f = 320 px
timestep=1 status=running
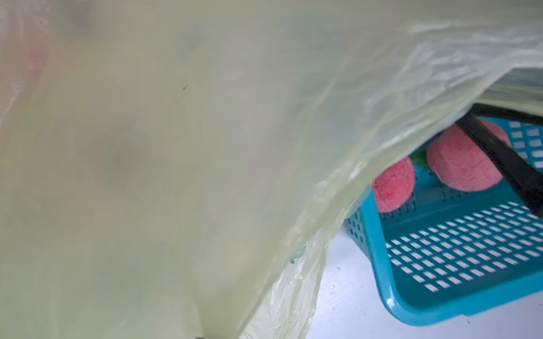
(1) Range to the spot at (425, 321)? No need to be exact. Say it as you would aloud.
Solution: Twenty-seven centimetres
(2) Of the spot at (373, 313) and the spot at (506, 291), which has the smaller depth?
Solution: The spot at (506, 291)
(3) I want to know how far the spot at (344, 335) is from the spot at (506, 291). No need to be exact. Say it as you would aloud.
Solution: Fifteen centimetres
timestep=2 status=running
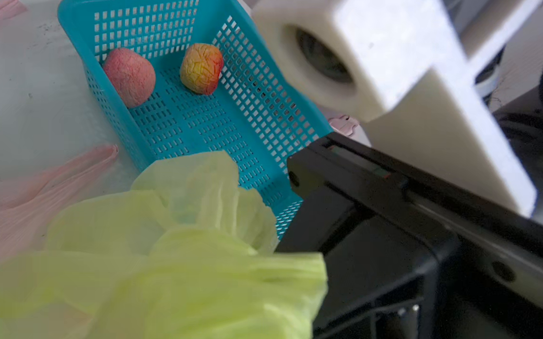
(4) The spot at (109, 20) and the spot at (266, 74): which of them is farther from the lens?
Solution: The spot at (266, 74)
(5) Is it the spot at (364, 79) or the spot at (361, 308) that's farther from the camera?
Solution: The spot at (361, 308)
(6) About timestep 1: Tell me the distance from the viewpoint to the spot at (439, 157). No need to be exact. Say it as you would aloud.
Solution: Thirty-seven centimetres
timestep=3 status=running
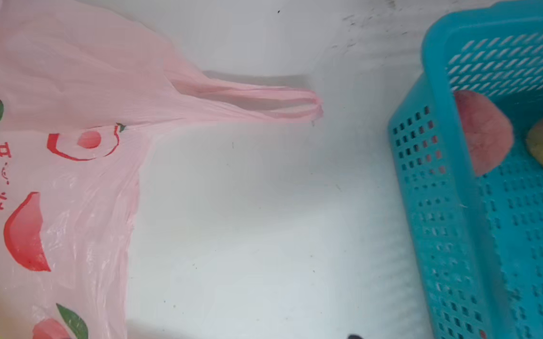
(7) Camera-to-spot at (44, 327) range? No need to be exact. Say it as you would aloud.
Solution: Twenty-three centimetres
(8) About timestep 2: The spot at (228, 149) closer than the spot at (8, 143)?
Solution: No
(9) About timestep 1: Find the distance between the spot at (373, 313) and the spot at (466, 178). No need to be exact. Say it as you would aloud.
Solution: Sixteen centimetres
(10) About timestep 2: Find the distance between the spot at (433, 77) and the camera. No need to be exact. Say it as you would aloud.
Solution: Eight centimetres
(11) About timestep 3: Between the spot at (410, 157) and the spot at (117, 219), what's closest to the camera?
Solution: The spot at (117, 219)
